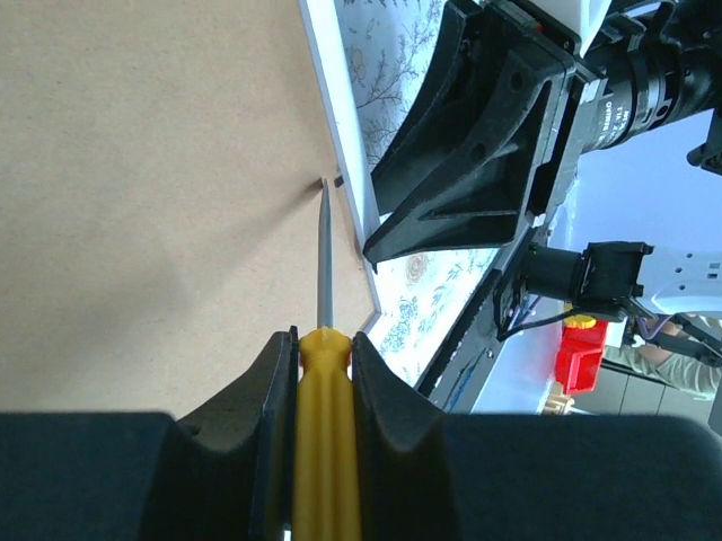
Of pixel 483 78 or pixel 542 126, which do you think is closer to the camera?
pixel 542 126

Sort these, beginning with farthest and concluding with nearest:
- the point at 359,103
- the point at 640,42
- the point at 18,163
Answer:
the point at 359,103 → the point at 640,42 → the point at 18,163

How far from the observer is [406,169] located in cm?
26.3

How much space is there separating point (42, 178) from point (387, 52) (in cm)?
21.7

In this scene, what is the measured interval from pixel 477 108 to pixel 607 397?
4.90m

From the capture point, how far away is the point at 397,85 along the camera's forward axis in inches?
11.90

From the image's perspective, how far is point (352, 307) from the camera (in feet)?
0.92

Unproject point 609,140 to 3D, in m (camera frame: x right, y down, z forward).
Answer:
(0.121, -0.063, 0.243)

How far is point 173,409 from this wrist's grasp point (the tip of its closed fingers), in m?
0.07

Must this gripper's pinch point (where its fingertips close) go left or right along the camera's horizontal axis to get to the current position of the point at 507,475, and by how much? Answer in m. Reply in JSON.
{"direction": "right", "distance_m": 0.021}

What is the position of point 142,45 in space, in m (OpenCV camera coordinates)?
(-0.064, -0.066, 0.138)

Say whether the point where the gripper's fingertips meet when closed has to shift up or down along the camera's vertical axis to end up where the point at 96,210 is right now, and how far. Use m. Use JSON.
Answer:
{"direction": "up", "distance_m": 0.038}

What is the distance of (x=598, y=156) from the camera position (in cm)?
83.4

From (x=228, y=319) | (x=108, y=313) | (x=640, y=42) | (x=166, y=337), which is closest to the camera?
(x=108, y=313)

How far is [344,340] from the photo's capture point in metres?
0.12

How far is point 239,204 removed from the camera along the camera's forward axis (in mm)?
183

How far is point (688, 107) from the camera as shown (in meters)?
0.25

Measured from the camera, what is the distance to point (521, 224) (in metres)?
0.26

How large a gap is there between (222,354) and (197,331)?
19 millimetres

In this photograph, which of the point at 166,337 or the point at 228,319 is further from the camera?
the point at 228,319

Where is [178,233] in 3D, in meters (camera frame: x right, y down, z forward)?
(-0.062, -0.012, 0.161)

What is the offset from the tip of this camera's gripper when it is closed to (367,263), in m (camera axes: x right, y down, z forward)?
(0.014, -0.024, 0.123)

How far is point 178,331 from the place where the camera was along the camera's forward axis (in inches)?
6.66

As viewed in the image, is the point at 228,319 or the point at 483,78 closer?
the point at 228,319

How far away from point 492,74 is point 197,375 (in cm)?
18.6

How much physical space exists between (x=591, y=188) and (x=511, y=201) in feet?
2.36

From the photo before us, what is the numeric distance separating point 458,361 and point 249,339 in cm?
34.3
